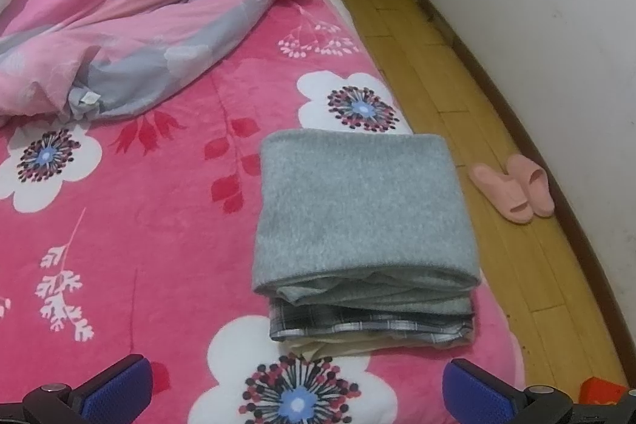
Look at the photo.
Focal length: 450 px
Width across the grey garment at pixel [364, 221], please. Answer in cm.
Approx. 22.9 centimeters.

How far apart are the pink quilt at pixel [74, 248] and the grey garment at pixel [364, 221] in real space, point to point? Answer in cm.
Approx. 43.6 centimeters.

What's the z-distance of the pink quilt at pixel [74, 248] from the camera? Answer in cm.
Approx. 62.2 centimeters.

